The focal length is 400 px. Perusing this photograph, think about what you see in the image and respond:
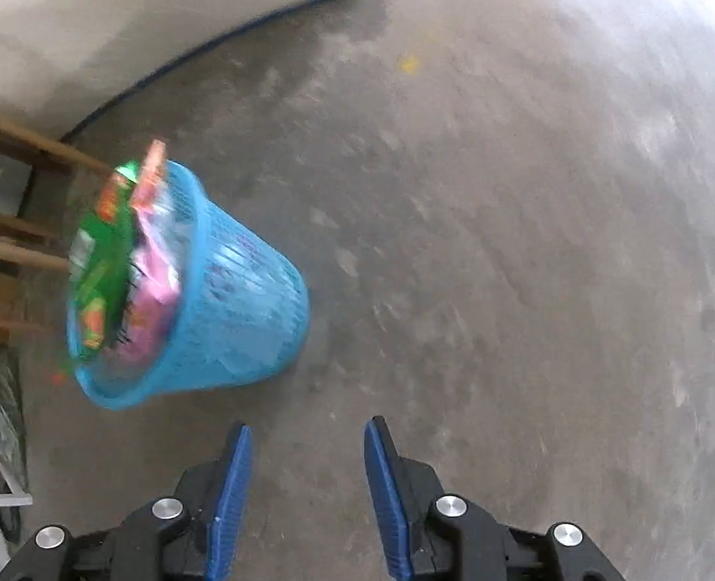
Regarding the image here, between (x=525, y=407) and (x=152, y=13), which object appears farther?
(x=152, y=13)

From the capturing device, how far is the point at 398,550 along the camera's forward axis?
0.07 m

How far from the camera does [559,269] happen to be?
36.7cm

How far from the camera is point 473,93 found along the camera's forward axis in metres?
0.45

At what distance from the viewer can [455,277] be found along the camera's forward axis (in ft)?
1.36

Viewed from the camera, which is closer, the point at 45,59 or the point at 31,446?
the point at 45,59

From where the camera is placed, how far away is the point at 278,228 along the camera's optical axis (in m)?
0.54

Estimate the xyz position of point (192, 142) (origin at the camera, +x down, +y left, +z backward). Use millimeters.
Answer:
(-296, 310, -698)

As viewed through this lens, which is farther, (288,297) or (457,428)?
(288,297)

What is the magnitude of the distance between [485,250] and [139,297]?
32.8 cm

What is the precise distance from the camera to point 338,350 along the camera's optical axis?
1.489ft

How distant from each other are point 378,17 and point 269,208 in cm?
37.9

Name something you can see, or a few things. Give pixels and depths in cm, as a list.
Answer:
- concrete floor (537, 231): 38.6 cm

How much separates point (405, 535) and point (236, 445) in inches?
1.92

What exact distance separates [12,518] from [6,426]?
426 mm

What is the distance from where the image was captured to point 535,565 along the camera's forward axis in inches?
2.38

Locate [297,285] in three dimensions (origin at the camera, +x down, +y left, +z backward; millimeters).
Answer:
(-6, 70, -471)

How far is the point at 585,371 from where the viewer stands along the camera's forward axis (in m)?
0.33
